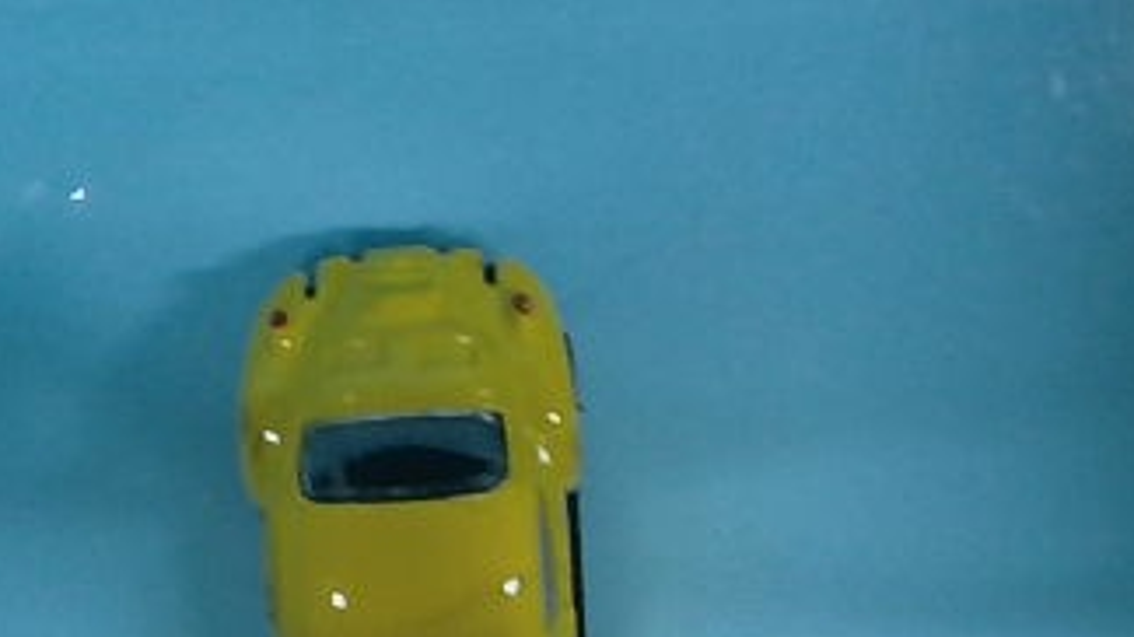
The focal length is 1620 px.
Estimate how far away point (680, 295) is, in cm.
24.8
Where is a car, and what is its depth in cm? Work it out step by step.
Location: (407, 390)
Edges: (271, 597), (582, 580)
Apparent size = √((582 − 271)² + (597 − 580)²) = 311 px
True size ≈ 4.5 cm
Depth = focal length × true size / apparent size = 1620 × 4.5 / 311 = 23.4 cm
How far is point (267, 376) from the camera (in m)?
0.234
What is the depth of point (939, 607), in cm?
26.2
